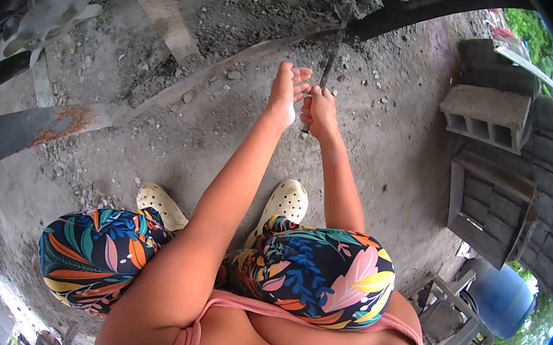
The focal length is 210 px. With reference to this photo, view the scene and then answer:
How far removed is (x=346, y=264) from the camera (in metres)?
0.187

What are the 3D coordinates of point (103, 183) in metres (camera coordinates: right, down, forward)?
(-0.526, 0.023, 0.477)

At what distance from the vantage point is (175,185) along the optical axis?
20.27 inches

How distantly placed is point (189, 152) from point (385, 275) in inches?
19.71

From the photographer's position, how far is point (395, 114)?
0.590 meters

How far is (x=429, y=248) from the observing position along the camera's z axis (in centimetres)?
86.2

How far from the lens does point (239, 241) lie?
573 mm

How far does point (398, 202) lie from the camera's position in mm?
686

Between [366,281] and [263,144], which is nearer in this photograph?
[366,281]

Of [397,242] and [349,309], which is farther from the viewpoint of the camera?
[397,242]

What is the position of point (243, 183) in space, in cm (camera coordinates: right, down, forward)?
(-5.2, 1.6, 32.4)

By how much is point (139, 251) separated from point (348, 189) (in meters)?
0.362

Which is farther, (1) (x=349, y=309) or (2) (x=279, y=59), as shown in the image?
(2) (x=279, y=59)

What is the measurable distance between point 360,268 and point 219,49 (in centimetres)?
50.0

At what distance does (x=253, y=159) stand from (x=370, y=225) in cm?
56.0

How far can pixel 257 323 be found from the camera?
0.678 feet

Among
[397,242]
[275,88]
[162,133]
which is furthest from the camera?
[397,242]

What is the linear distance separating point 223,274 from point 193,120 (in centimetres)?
37.8

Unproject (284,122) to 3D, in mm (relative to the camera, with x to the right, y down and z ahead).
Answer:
(13, -83, 340)

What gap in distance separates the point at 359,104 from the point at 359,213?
1.104ft

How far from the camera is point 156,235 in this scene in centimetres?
26.8

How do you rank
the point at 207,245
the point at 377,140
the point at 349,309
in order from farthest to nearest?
the point at 377,140, the point at 207,245, the point at 349,309

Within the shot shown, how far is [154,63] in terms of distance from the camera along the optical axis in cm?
42.9
